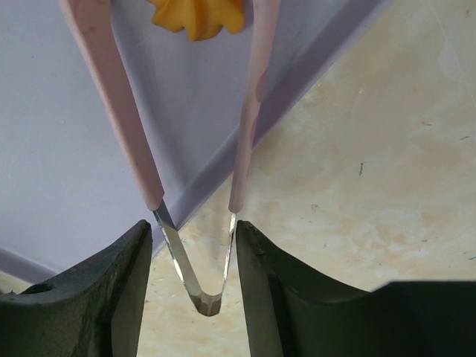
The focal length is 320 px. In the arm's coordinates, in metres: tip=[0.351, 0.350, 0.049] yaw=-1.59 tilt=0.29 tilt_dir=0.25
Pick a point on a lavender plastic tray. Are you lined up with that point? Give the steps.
Lavender plastic tray: at (12, 185)
Where the gripper would land: (200, 192)
Error right in the image ~ -0.106 m
Error up in the image ~ -0.003 m
Image right, in the arm's axes = (cos(yaw), sin(yaw)) = (cos(-1.59), sin(-1.59)) = (-0.019, -1.000)
Image up, in the arm's axes = (-sin(yaw), cos(yaw)) = (1.000, -0.019)
Move = error right * image right + error up * image up = -0.106 * (-0.019, -1.000) + (-0.003) * (1.000, -0.019) = (-0.001, 0.106) m
New position = tip + move = (0.351, 0.350) + (-0.001, 0.106) = (0.350, 0.456) m
Distance to move = sqrt((-0.001)**2 + 0.106**2) = 0.106 m
Lined up (within 0.02 m)? 0.106 >= 0.02, so no
